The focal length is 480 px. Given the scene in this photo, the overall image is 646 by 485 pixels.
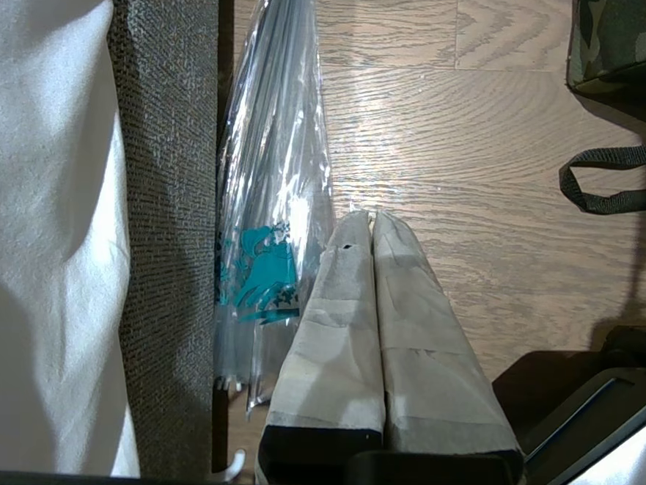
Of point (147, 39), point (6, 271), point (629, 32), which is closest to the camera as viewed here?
point (6, 271)

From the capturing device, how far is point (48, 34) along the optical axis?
0.634ft

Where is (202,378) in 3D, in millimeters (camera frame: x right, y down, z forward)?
(-108, 121, 423)

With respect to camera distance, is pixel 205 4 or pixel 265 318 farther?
pixel 265 318

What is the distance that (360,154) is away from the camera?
22.55 inches

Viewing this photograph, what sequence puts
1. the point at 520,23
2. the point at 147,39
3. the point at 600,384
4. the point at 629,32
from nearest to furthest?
the point at 147,39
the point at 600,384
the point at 629,32
the point at 520,23

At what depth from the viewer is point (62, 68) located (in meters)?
0.20

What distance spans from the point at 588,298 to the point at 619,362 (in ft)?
0.26

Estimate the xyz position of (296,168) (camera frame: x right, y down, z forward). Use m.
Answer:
(-0.030, -0.082, 0.528)

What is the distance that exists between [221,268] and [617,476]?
37.9 cm

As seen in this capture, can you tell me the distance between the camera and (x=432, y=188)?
570 mm

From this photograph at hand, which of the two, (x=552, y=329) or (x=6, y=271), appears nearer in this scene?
(x=6, y=271)

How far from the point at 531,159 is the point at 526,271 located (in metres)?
0.13

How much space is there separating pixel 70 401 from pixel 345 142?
1.440 feet

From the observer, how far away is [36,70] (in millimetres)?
186

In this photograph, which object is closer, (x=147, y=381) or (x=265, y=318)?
(x=147, y=381)

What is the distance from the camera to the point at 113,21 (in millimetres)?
251

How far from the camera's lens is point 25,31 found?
0.591 feet

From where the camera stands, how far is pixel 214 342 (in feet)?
1.61

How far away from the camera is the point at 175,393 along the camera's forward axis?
35.4 cm

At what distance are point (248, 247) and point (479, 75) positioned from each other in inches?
13.38

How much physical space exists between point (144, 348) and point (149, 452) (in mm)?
71

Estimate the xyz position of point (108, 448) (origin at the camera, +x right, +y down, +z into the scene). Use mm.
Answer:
(-107, 103, 234)
